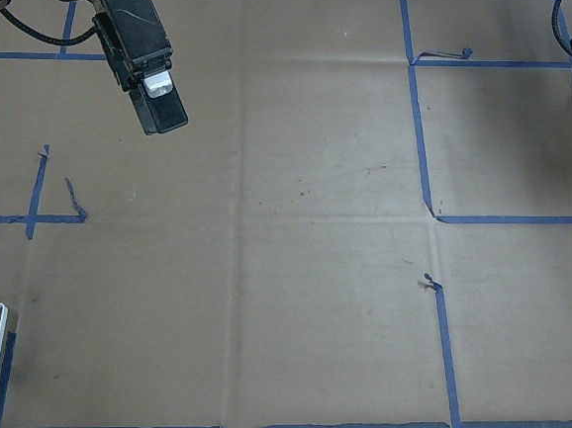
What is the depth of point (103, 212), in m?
0.853
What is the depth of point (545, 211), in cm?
87.7
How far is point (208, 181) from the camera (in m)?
0.875
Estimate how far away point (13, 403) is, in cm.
73.6
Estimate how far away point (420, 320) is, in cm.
80.3
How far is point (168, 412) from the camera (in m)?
0.741
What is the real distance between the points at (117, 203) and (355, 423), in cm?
38.2
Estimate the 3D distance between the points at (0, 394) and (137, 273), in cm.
18.8
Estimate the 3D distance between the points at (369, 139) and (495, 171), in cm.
16.9
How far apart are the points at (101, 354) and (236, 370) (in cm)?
15.1
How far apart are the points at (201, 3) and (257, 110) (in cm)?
19.7
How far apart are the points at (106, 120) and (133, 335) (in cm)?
28.6
